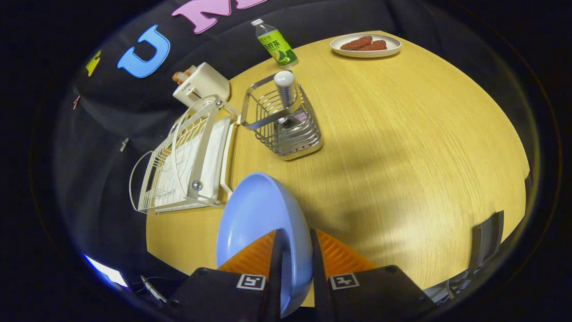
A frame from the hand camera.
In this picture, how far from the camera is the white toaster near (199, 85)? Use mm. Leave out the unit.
382
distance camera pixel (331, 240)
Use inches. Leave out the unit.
4.4
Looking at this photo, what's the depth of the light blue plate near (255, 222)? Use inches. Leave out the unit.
8.2
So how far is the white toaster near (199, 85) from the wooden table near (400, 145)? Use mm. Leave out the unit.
496
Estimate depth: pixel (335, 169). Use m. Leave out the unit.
0.201
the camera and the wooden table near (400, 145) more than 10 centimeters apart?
Yes
